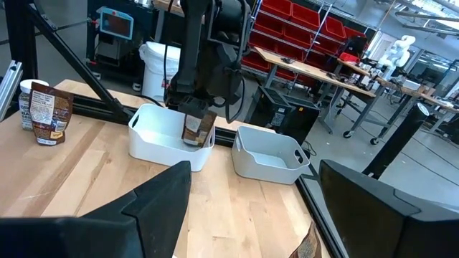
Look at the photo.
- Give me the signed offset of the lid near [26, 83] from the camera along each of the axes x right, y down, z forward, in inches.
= (-16.2, -3.7, 18.2)
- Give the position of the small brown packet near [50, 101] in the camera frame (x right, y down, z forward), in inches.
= (-14.1, -2.3, 18.0)
